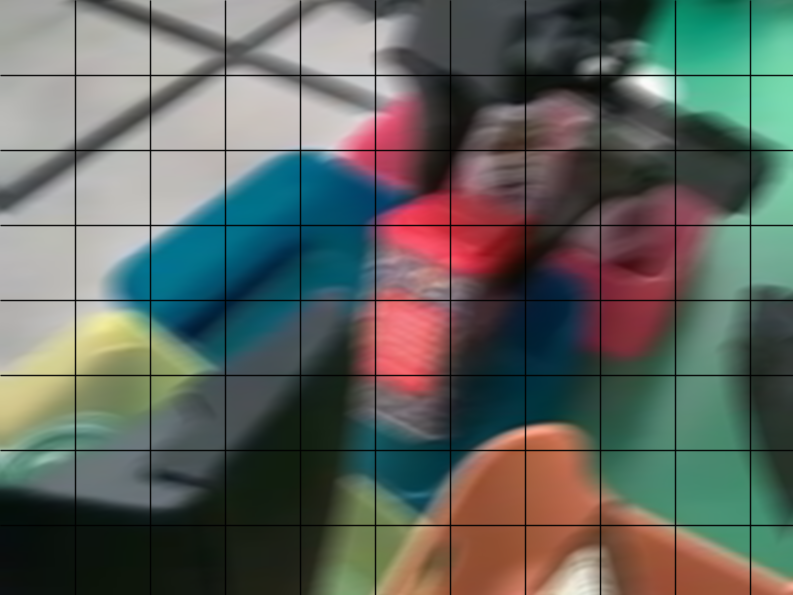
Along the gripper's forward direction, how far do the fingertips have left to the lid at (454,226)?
Approx. 19.0cm
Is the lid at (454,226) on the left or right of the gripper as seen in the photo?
Left
